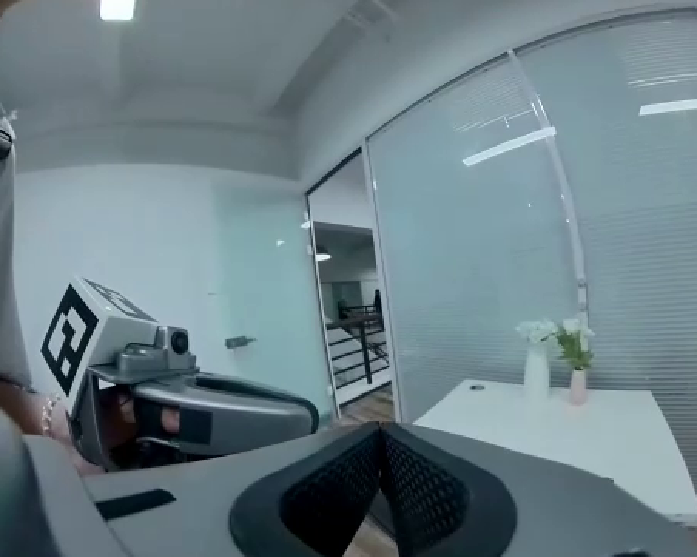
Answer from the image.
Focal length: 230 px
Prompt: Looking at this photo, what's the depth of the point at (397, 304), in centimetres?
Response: 142.1 cm

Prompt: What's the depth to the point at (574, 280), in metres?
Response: 0.678 m

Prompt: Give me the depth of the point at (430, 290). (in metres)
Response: 1.230 m

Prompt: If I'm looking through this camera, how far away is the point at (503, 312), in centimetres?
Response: 91.7 cm

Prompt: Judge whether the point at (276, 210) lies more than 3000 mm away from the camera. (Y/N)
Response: N

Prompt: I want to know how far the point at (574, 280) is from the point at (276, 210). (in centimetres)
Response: 221.3 cm

